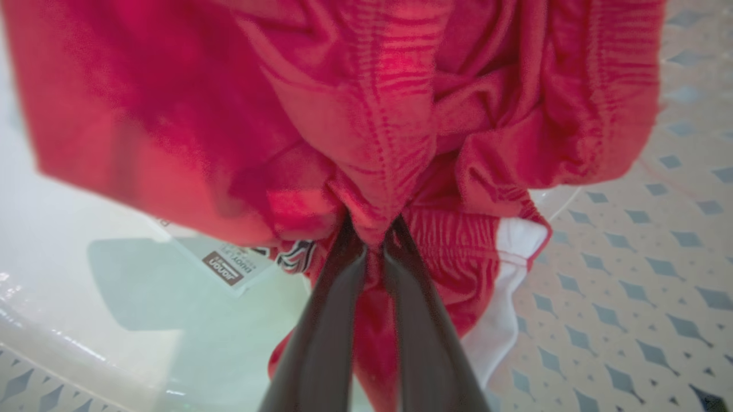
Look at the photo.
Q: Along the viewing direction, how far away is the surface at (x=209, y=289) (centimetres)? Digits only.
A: 13.3
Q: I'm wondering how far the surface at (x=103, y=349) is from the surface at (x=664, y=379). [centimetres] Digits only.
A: 21.5
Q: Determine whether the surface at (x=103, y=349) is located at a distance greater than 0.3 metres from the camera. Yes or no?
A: no
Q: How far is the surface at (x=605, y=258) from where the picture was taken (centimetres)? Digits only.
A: 11.2
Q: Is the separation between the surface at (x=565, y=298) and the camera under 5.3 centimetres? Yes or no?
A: no
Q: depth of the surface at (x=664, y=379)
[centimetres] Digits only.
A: 8.1
